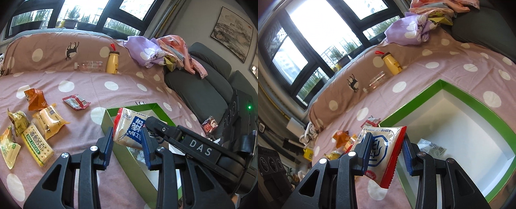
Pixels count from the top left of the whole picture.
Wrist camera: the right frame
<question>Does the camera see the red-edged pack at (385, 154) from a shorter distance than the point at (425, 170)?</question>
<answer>Nope.</answer>
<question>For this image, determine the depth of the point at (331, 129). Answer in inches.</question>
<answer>21.2</answer>
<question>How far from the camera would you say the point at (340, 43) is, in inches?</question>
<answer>38.6</answer>
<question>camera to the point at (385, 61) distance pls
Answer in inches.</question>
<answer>21.1</answer>
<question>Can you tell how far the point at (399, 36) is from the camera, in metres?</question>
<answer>0.462</answer>
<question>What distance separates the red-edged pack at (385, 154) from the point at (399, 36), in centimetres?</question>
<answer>60.8</answer>
